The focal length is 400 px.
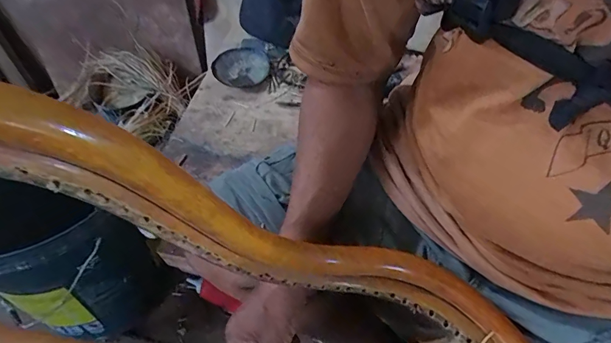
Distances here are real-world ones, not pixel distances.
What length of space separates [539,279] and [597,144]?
132mm

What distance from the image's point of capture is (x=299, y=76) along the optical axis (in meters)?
0.688

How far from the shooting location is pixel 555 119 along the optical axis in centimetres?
26.0

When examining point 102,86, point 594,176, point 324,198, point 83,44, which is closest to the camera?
point 594,176

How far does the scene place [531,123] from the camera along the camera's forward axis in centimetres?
27.9

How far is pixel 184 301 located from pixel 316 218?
55.0 cm

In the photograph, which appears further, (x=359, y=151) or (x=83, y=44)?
(x=83, y=44)

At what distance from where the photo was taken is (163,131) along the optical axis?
72.2 centimetres

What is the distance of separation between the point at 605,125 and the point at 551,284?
0.484ft

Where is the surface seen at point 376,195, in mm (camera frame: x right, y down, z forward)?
(99, 34, 557)

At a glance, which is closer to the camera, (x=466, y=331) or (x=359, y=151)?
(x=466, y=331)

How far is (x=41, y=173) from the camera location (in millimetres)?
185

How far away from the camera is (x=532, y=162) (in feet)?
0.921

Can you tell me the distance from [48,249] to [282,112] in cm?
38.5

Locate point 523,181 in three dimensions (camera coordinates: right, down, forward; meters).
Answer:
(0.156, 0.007, 0.285)

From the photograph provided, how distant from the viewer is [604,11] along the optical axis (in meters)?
0.211

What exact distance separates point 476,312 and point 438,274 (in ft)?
0.149

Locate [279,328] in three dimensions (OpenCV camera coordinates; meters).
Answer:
(-0.024, 0.146, 0.372)

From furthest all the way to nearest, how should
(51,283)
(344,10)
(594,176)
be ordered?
1. (51,283)
2. (344,10)
3. (594,176)

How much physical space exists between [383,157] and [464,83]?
142 millimetres

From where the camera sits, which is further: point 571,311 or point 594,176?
point 571,311

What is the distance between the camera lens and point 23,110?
17.1cm

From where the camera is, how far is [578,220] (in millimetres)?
272
